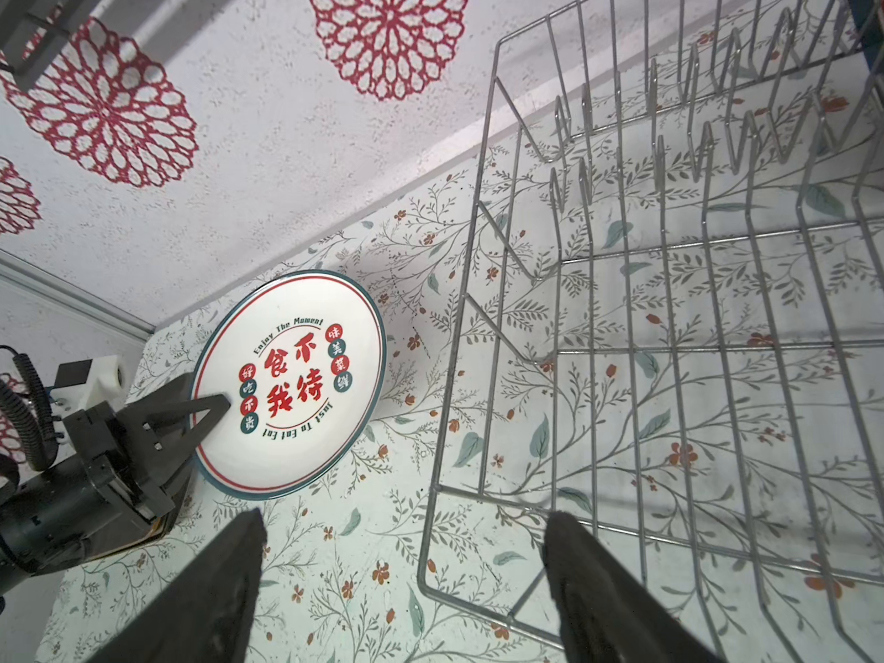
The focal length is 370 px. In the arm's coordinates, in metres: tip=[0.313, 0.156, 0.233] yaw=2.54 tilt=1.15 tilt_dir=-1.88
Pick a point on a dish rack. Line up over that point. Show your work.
Dish rack: at (720, 157)
Spot straight below the gripper: (580, 569)
Gap right in the picture ≈ 0.187 m
Gap up in the picture ≈ 0.279 m
Picture right, in the arm's axes = (cos(yaw), sin(yaw)) = (cos(2.54), sin(2.54)) = (-0.824, 0.566)
Picture up, in the arm's axes = (-sin(yaw), cos(yaw)) = (-0.566, -0.824)
Move = gap right · picture right + gap up · picture up = 0.187 · (-0.824, 0.566) + 0.279 · (-0.566, -0.824) = (-0.312, -0.124) m
New position = tip + move = (0.313, 0.156) + (-0.312, -0.124) = (0.001, 0.032) m
Distance to move = √((-0.312)² + (-0.124)²) = 0.336 m
Already lined up (within 0.02 m)? 0.336 ≥ 0.02, so no
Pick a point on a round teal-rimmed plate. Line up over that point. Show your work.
Round teal-rimmed plate: at (293, 357)
Spot straight below the gripper: (580, 569)
Gap right in the picture ≈ -0.200 m
Gap up in the picture ≈ 0.164 m
Picture right, in the arm's axes = (cos(yaw), sin(yaw)) = (cos(2.54), sin(2.54)) = (-0.824, 0.566)
Picture up, in the arm's axes = (-sin(yaw), cos(yaw)) = (-0.566, -0.824)
Move = gap right · picture right + gap up · picture up = -0.200 · (-0.824, 0.566) + 0.164 · (-0.566, -0.824) = (0.072, -0.248) m
New position = tip + move = (0.313, 0.156) + (0.072, -0.248) = (0.385, -0.092) m
Distance to move = √(0.072² + (-0.248)²) = 0.258 m
Already lined up (within 0.02 m)? 0.258 ≥ 0.02, so no
